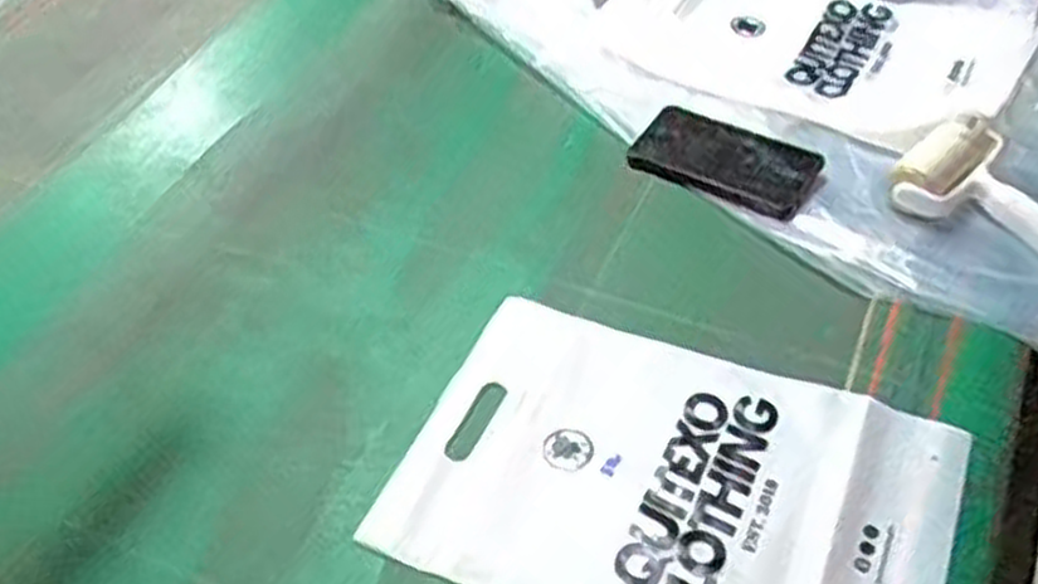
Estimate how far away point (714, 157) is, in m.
0.871
